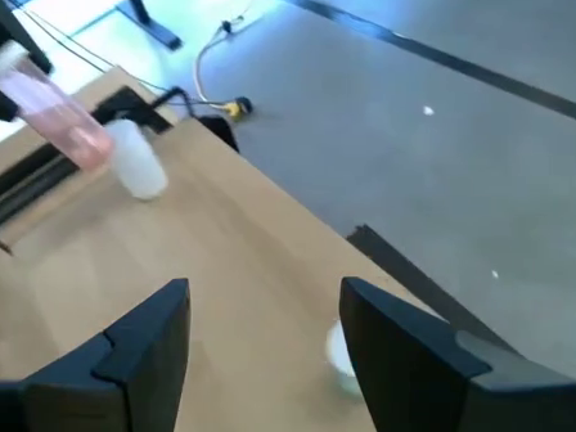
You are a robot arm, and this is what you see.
gripper tip distance to the white cap located at [10, 53]	16.4 cm.
the white bottle located at [136, 166] horizontal side vs hand	Left.
the pink bottle located at [53, 113] distance from fingertips	15.2 cm.
fingertip plane to the white bottle located at [136, 166]	21.0 cm.
